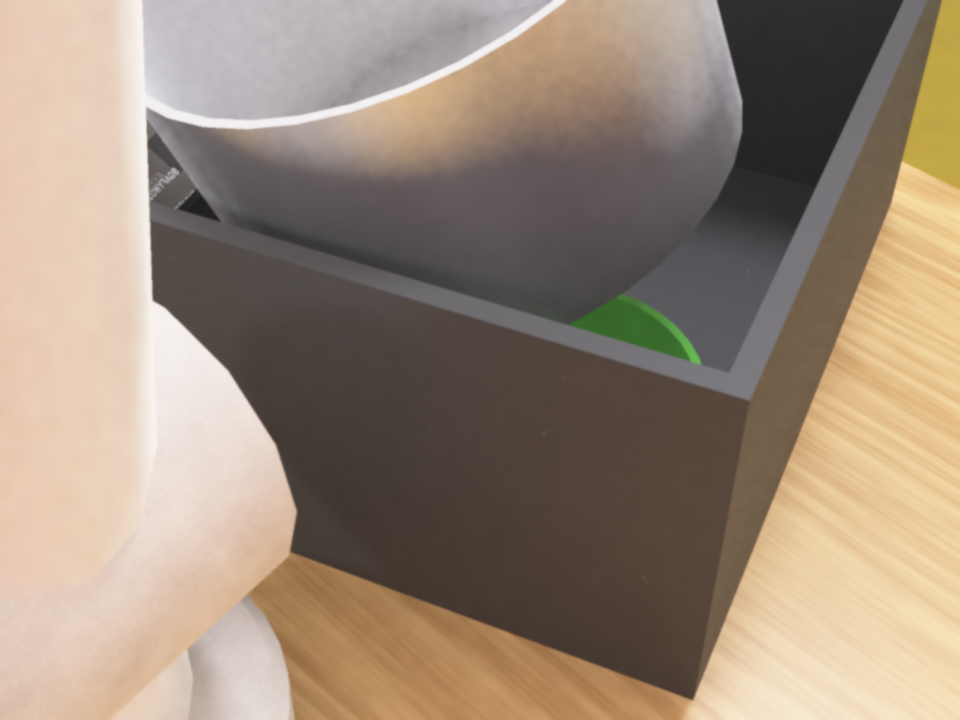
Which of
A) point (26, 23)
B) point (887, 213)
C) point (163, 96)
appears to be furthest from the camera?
point (887, 213)

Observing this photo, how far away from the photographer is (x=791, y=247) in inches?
14.61

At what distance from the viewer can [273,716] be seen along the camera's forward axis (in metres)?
0.367

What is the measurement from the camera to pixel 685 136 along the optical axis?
15.83 inches

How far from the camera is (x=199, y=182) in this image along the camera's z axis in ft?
1.337

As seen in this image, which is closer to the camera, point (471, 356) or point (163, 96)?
point (471, 356)

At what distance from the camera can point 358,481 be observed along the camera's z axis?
1.351 feet

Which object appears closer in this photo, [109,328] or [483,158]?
[109,328]

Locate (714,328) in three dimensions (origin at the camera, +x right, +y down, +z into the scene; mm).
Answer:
(85, -11, 524)

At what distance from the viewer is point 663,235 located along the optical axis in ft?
1.348

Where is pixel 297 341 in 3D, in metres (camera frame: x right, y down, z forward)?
(-0.049, -0.005, 0.384)

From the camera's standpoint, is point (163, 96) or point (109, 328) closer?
point (109, 328)

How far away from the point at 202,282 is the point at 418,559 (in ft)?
0.343

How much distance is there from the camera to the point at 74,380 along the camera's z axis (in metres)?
0.245

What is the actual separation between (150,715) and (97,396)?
117mm

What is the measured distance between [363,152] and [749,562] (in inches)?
7.22

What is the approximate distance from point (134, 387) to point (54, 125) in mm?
74

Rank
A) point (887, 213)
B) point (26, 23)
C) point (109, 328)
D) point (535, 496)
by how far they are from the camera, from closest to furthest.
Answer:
point (26, 23)
point (109, 328)
point (535, 496)
point (887, 213)

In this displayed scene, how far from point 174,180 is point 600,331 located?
0.529 feet

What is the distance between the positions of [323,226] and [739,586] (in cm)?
17.0

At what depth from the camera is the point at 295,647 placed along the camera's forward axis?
0.424 meters

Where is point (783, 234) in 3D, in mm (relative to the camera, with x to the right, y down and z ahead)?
(119, -49, 565)

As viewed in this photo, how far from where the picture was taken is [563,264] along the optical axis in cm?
39.7
